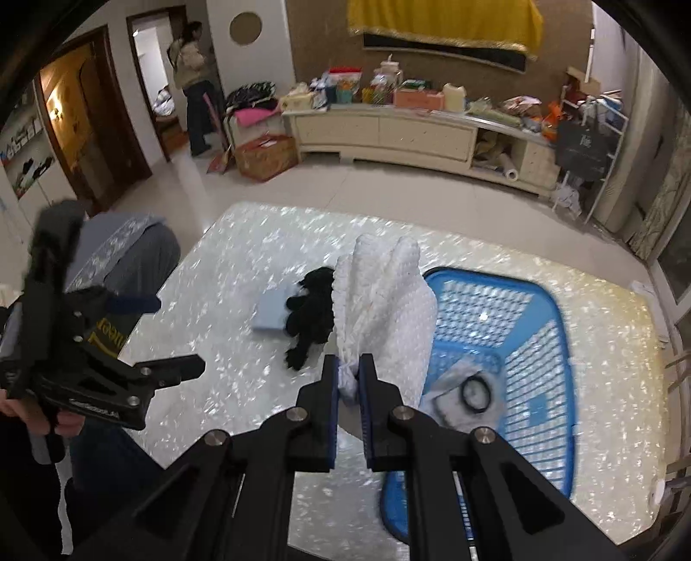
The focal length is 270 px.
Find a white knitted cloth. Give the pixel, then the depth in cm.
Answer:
[384,302], 13.7 cm

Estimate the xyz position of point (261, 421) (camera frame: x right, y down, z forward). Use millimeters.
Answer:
(-111, 182, 297)

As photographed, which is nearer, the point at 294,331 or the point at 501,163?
the point at 294,331

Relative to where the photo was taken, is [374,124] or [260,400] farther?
[374,124]

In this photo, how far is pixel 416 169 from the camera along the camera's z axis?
59.48 inches

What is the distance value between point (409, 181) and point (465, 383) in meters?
1.376

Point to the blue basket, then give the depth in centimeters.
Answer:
(557, 341), 20.9 centimeters

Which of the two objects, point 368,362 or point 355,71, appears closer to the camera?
point 368,362

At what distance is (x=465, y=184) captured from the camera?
4.609 feet

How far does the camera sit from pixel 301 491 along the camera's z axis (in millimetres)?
237

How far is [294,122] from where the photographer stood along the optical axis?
1.438 metres

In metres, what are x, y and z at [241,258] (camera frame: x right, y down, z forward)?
(-0.205, -0.046, 0.492)

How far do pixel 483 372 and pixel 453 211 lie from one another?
3.761ft

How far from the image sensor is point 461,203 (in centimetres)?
128.7

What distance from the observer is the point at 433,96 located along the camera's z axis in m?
1.108

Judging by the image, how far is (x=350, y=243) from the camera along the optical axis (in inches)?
19.35

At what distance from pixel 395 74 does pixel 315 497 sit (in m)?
1.769

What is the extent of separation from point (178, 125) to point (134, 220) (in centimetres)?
342.9

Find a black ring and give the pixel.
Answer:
[475, 390]

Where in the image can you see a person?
[194, 86]

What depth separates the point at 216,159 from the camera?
1810mm
